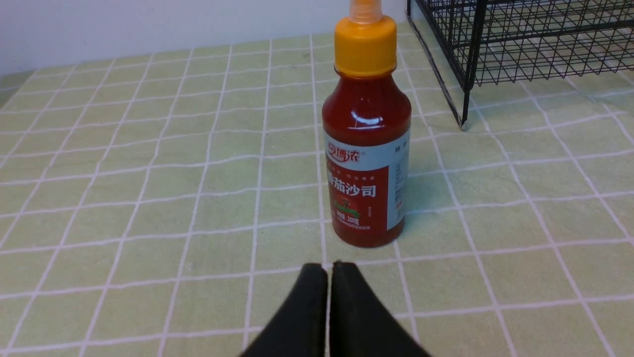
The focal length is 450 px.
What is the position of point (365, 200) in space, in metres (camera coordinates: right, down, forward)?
(0.027, 0.009, 0.263)

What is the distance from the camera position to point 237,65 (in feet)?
1.666

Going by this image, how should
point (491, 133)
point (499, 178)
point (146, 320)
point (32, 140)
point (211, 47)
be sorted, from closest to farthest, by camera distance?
point (146, 320)
point (499, 178)
point (491, 133)
point (32, 140)
point (211, 47)

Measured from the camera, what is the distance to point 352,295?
0.095 meters

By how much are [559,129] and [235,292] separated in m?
0.286

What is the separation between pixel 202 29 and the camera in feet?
1.764

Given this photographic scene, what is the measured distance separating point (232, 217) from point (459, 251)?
6.28 inches

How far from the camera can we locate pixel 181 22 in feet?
1.735

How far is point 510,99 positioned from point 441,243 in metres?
0.185

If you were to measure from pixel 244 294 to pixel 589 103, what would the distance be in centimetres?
33.0

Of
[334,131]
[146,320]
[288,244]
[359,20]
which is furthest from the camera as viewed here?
[288,244]

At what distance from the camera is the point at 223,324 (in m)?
0.264

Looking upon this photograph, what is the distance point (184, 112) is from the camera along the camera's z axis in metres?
0.444

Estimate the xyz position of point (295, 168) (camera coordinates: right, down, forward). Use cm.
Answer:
(-1.9, -1.3, 36.2)

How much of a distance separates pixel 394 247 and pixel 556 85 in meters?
0.246

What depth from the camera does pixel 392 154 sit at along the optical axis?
9.60 inches

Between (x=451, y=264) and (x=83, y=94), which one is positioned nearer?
(x=451, y=264)

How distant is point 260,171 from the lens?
0.364m

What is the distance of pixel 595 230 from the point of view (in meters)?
0.288

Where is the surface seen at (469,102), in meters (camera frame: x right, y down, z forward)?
(0.136, -0.074, 0.405)

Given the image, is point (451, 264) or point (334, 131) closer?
point (334, 131)

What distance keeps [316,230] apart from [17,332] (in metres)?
0.194

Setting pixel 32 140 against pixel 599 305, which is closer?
pixel 599 305
